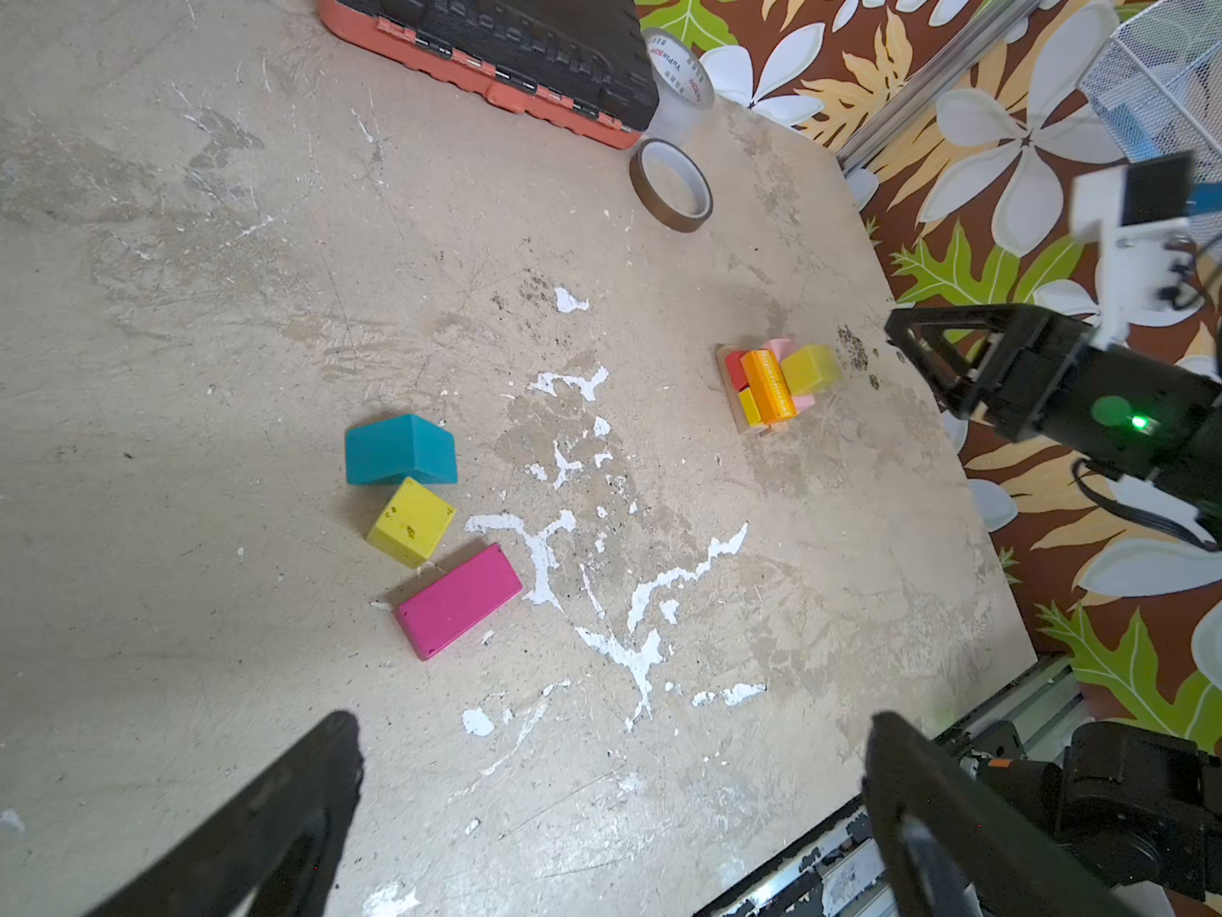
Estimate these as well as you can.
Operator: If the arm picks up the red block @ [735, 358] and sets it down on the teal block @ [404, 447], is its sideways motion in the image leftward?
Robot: yes
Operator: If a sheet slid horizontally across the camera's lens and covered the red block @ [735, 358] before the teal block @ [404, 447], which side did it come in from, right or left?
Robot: right
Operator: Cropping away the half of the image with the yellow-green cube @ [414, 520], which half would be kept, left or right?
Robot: right
